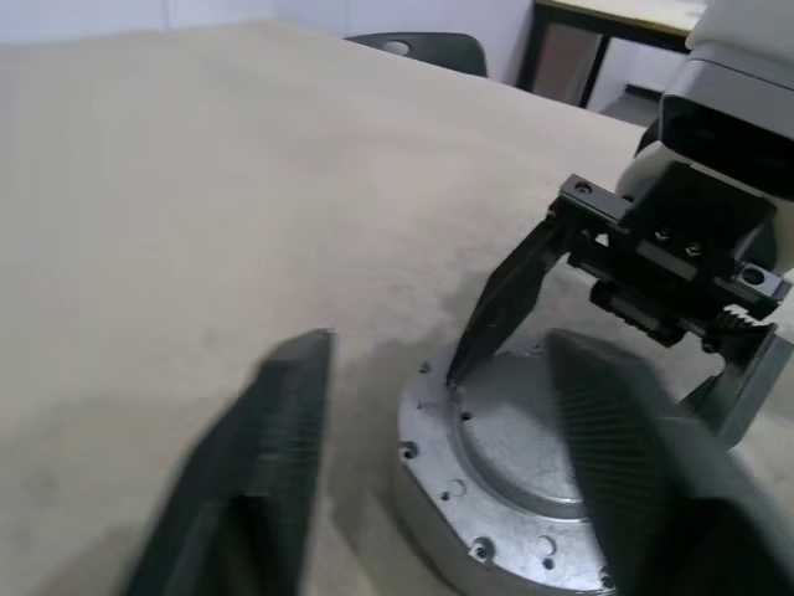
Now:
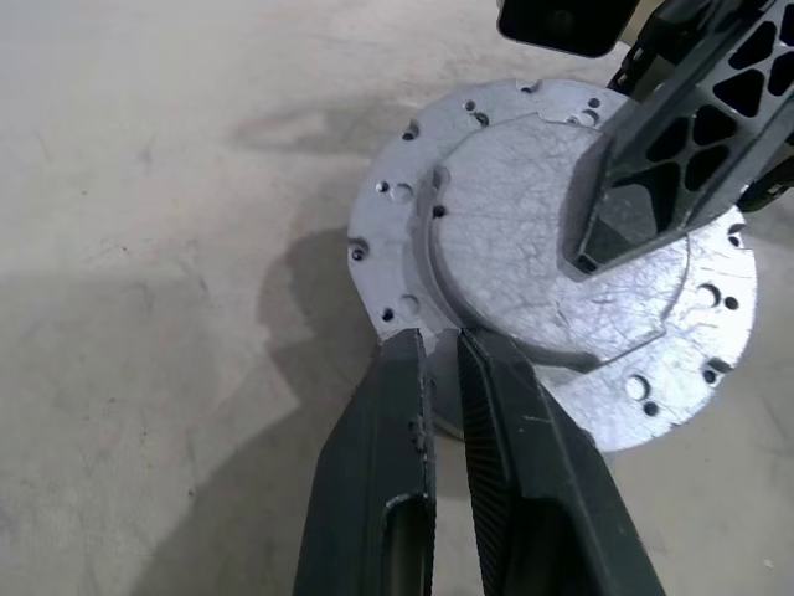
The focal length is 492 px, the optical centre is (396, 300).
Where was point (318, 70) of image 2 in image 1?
[377, 237]
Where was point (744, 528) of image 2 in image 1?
out of view
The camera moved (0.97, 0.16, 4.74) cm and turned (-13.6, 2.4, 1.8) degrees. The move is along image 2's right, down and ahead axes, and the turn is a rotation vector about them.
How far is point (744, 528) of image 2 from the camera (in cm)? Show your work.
Match in image 1: out of view, so can't triangulate
Depth by eye ≈ 11.8 cm
